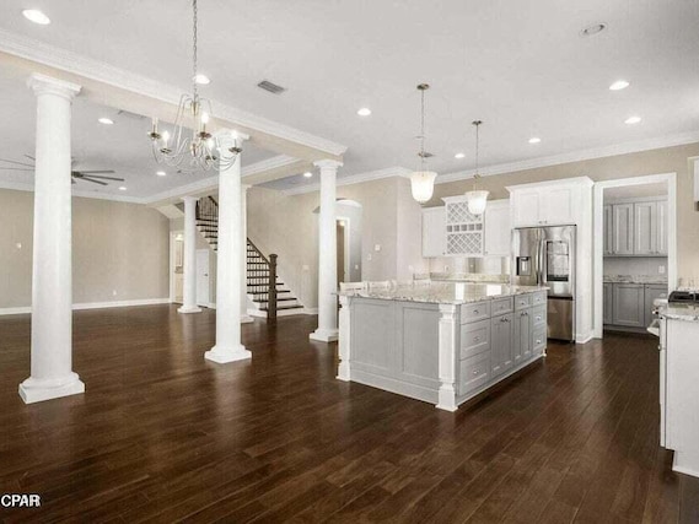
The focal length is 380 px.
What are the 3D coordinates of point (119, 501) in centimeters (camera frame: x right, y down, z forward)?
(-117, 122, 194)

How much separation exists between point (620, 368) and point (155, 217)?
38.2 ft

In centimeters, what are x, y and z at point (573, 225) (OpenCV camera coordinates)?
(344, -57, 597)

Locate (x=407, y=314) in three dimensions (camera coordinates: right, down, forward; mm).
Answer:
(532, 489, 3563)

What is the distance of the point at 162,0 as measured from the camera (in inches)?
106

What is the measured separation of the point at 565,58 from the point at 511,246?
3506mm

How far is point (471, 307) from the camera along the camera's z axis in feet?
11.3

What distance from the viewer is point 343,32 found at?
3105mm

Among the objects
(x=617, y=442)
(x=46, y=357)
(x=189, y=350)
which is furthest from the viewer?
(x=189, y=350)

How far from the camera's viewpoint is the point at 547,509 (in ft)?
6.32

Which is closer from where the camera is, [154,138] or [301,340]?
[154,138]

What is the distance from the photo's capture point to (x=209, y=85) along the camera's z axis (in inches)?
156

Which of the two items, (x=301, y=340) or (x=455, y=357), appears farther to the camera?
(x=301, y=340)

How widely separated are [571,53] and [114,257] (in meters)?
11.3

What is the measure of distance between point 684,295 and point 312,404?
369 cm

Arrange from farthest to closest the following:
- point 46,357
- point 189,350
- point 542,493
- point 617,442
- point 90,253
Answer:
point 90,253 → point 189,350 → point 46,357 → point 617,442 → point 542,493

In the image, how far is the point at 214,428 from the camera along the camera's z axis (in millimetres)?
2831

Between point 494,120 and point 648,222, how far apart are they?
401 centimetres

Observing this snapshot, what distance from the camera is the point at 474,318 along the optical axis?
351 cm

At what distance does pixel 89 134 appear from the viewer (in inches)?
224

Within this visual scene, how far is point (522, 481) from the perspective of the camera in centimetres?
218

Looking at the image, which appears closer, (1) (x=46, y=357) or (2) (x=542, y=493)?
(2) (x=542, y=493)

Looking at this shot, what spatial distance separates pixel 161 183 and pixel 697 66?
31.3ft
